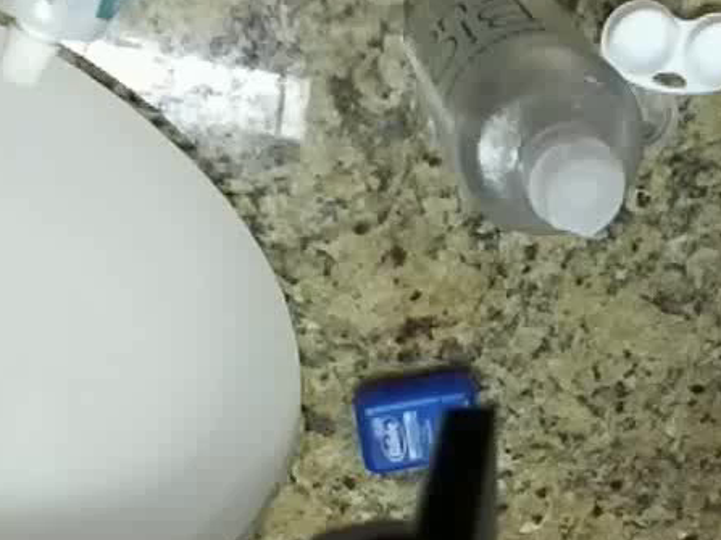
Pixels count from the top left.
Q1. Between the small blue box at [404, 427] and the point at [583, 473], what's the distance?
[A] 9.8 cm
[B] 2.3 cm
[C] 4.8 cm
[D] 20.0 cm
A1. A

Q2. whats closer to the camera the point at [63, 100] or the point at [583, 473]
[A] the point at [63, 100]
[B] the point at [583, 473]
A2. A

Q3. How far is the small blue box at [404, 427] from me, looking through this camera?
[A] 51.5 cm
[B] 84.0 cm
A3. A

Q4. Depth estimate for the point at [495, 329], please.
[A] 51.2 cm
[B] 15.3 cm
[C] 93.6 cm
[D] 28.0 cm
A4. A

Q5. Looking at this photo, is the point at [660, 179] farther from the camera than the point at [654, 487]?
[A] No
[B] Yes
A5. A

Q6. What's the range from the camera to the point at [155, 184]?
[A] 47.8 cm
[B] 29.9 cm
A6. A

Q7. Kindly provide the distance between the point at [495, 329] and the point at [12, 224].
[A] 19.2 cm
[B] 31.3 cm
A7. A

